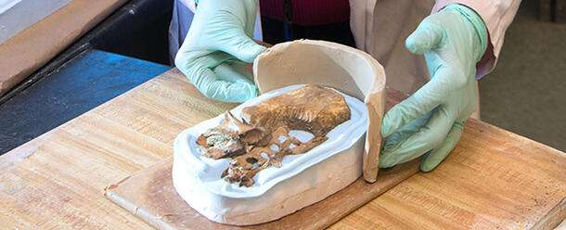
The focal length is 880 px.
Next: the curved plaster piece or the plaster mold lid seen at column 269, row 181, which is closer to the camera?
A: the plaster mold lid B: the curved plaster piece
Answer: A
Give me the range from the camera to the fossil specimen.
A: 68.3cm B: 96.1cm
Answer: B
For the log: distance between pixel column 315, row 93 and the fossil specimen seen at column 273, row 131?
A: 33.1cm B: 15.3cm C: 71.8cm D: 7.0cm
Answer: D
